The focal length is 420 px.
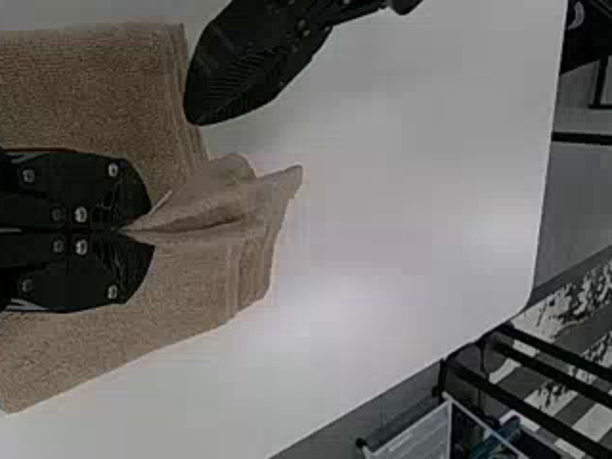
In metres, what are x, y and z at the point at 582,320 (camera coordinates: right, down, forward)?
(1.999, 0.658, 3.051)

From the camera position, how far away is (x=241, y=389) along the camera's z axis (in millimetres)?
396

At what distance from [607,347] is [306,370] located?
157.53 inches

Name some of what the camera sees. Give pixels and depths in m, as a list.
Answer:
- towel (73, 94): 0.252 m

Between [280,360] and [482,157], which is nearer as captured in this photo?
[280,360]

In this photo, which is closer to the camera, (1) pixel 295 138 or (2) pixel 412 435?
(1) pixel 295 138

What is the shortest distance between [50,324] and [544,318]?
9.841 feet

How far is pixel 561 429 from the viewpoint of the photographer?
1.774 m

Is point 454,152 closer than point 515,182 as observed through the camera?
Yes

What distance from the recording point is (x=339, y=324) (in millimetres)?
449

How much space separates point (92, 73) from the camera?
0.835 ft

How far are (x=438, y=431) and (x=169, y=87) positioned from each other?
223.8cm

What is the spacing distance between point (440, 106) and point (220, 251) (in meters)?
0.302

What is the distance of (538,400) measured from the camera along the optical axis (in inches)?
115.07

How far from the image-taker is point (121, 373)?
32.5 cm

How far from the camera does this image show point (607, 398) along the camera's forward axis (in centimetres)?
190.7

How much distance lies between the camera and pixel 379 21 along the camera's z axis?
0.385 meters

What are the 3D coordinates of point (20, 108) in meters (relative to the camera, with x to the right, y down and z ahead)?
(-0.170, -0.072, 0.239)
